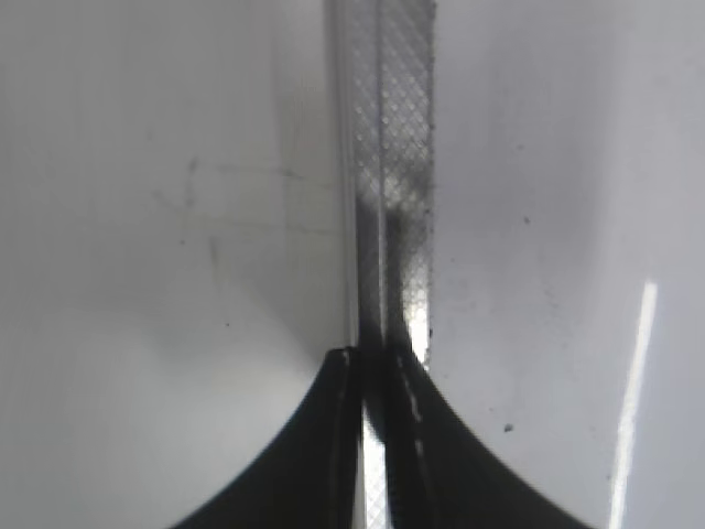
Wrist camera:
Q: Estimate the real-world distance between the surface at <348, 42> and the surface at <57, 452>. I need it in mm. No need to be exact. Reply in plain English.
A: I'd say 111 mm.
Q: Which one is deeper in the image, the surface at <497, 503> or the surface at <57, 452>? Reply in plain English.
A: It would be the surface at <57, 452>.
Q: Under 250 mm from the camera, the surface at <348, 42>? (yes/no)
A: Yes.
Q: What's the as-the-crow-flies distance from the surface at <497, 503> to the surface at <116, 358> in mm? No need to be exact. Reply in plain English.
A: It comes to 89 mm.
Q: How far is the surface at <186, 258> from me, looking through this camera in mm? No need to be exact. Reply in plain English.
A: 117 mm, roughly.
